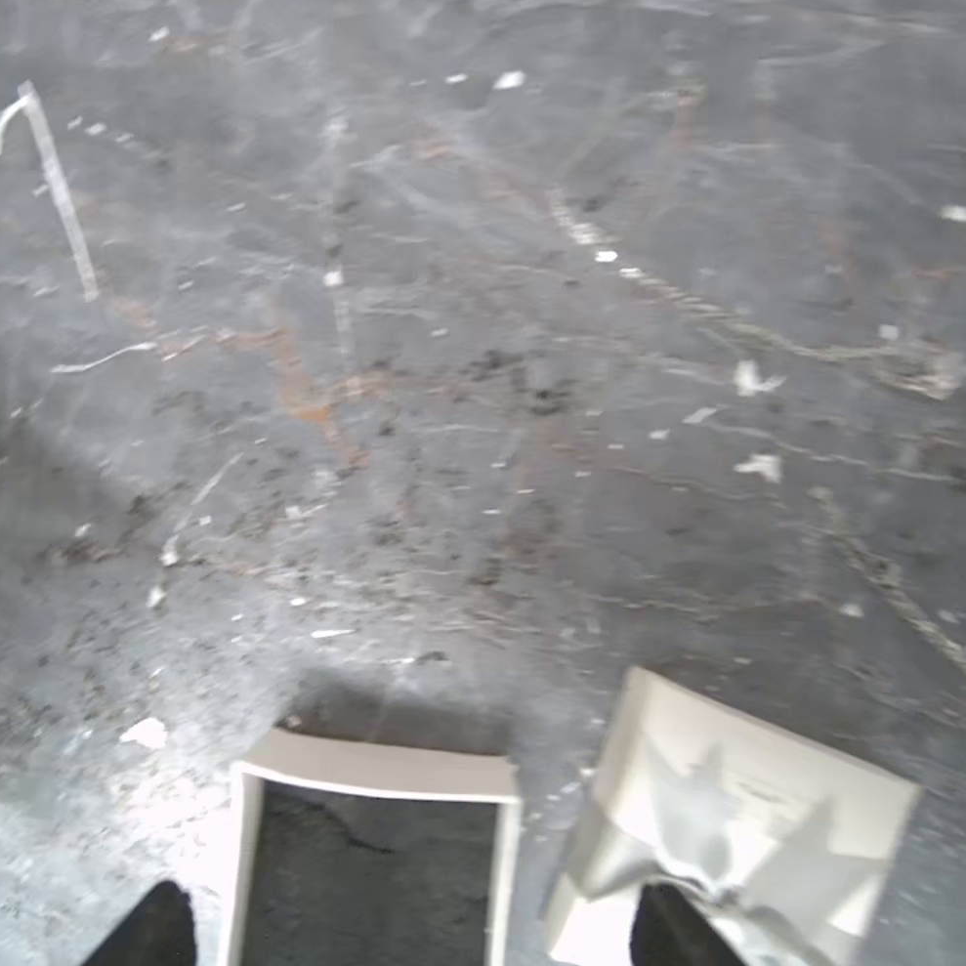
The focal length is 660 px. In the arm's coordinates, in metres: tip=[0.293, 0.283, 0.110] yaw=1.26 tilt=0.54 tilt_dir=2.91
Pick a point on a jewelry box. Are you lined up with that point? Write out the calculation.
Jewelry box: at (250, 895)
Going straight down, the gripper lands at: (457, 753)
Gap right in the picture ≈ -0.061 m
Gap up in the picture ≈ -0.041 m
Picture right, in the arm's axes = (cos(yaw), sin(yaw)) = (cos(1.26), sin(1.26)) = (0.306, 0.952)
Picture up, in the arm's axes = (-sin(yaw), cos(yaw)) = (-0.952, 0.306)
Move = gap right * picture right + gap up * picture up = -0.061 * (0.306, 0.952) + (-0.041) * (-0.952, 0.306) = (0.020, -0.071) m
Target = tip + move = (0.293, 0.283) + (0.020, -0.071) = (0.313, 0.212) m
Distance to move = sqrt(0.020^2 + (-0.071)^2) = 0.074 m
Lined up (within 0.02 m)? 0.074 >= 0.02, so no
